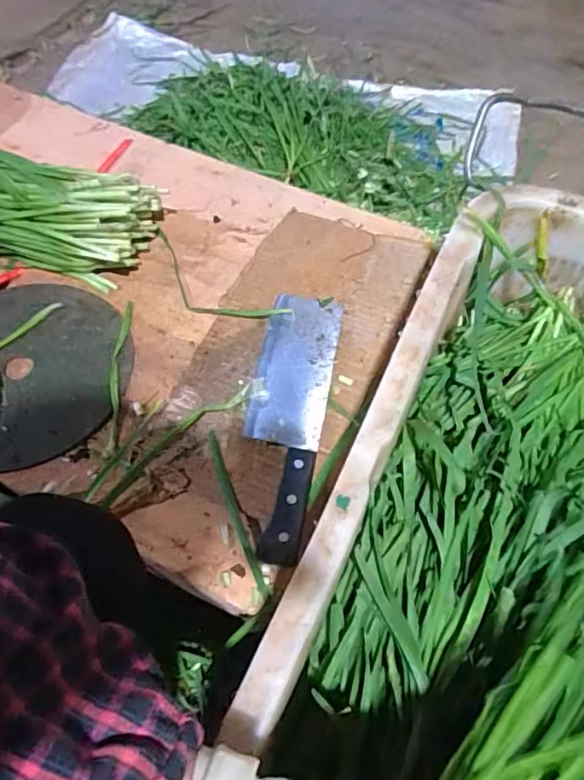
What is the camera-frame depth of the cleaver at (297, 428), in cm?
50.3
